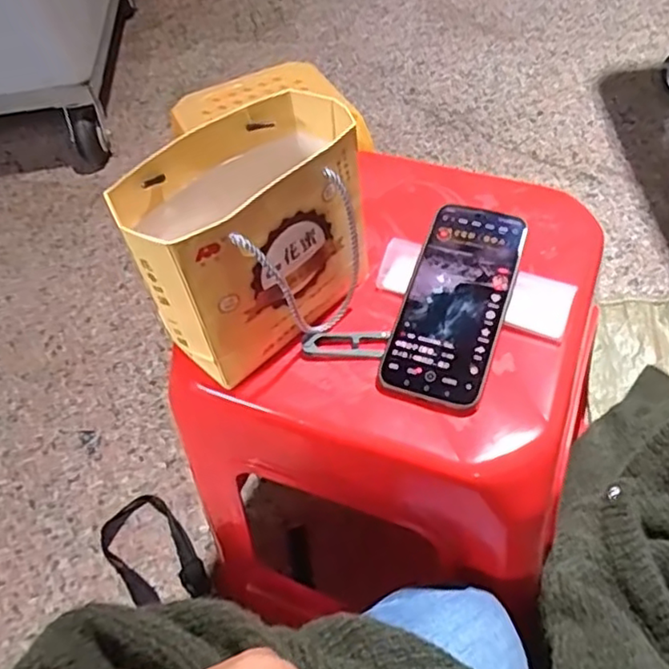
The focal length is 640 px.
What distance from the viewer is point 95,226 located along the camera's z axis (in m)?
1.296

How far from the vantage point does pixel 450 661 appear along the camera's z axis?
42.6 cm

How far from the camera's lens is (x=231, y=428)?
1.673ft

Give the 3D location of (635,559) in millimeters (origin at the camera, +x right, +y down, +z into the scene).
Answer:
(249, 185, 525)

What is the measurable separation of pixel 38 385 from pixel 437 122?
94.2 centimetres

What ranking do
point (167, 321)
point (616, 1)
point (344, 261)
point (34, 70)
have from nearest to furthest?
point (167, 321)
point (344, 261)
point (34, 70)
point (616, 1)

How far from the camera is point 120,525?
0.937m

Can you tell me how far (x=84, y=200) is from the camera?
53.32 inches

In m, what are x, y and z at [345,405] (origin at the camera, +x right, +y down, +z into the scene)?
(0.009, 0.049, 0.463)

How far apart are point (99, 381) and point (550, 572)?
791 millimetres

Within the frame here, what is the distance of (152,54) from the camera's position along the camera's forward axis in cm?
163.3

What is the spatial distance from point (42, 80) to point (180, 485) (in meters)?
0.855

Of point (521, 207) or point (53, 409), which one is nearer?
point (521, 207)

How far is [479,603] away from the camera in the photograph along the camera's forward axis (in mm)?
469

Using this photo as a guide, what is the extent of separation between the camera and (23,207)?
1.351m

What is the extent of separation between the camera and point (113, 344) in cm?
112.6

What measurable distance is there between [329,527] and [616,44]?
1.327 meters

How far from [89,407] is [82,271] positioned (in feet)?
0.966

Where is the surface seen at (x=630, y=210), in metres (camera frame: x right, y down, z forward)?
(0.568, -0.238, 1.168)

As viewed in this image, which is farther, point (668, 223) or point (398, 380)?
point (668, 223)

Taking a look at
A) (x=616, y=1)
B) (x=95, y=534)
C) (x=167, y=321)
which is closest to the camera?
(x=167, y=321)

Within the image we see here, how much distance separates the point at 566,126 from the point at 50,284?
1.080 metres

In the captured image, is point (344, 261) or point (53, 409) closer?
point (344, 261)
